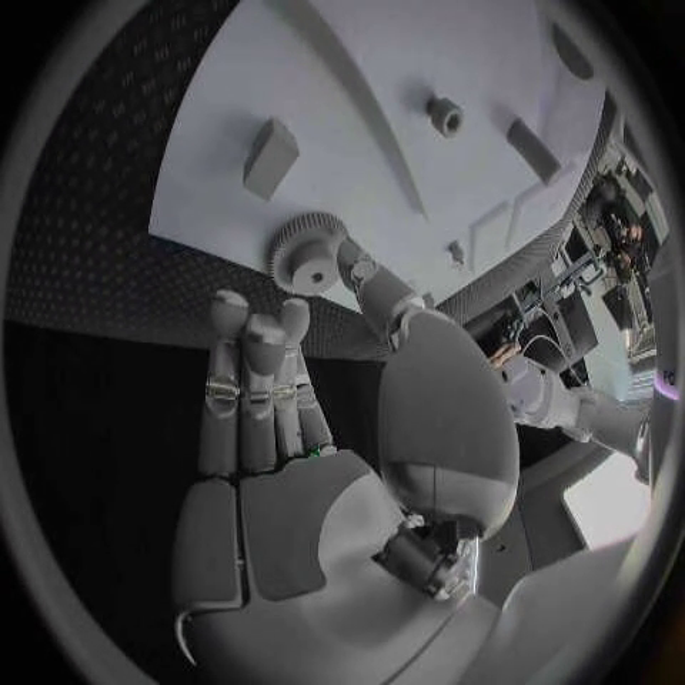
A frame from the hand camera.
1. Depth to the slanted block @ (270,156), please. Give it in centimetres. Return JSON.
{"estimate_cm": 5.5}
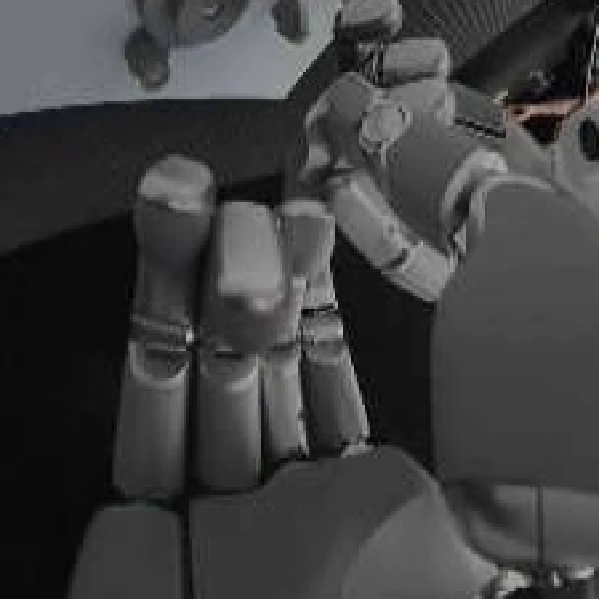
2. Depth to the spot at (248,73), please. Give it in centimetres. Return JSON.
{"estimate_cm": 24.1}
